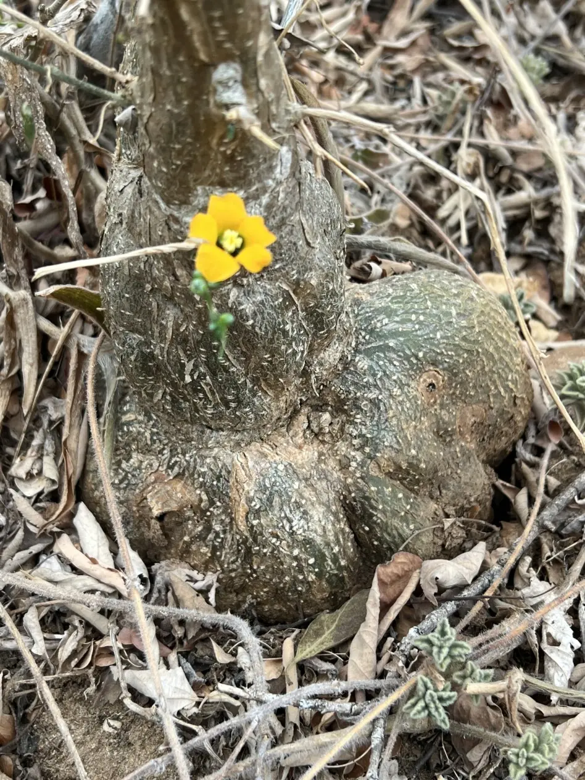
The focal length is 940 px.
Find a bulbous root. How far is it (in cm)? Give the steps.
Location: (339, 455)
Edge pixels: (148, 558), (519, 352)
Apparent size = √((519 − 148)² + (558 − 352)²) = 424 px
Physical size ≈ 14.8 cm
Depth = focal length × physical size / apparent size = 940 × 14.8 / 424 = 32.8 cm
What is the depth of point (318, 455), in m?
0.33
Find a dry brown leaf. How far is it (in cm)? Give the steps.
Location: (71, 432)
Edge pixels: (62, 518), (76, 346)
Apparent size = √((76 − 62)² + (518 − 346)²) = 173 px
Physical size ≈ 6.1 cm
Depth = focal length × physical size / apparent size = 940 × 6.1 / 173 = 33.1 cm
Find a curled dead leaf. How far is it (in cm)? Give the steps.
Location: (451, 571)
Edge pixels: (422, 587), (484, 553)
Apparent size = √((484 − 422)² + (587 − 553)²) = 71 px
Physical size ≈ 2.4 cm
Depth = focal length × physical size / apparent size = 940 × 2.4 / 71 = 31.8 cm
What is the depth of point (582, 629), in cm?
31.6
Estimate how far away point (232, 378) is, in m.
0.29
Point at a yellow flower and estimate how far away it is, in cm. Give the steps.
Location: (229, 239)
Edge pixels: (211, 195), (253, 273)
Apparent size = √((253 − 211)² + (273 − 195)²) = 89 px
Physical size ≈ 2.2 cm
Depth = focal length × physical size / apparent size = 940 × 2.2 / 89 = 23.2 cm
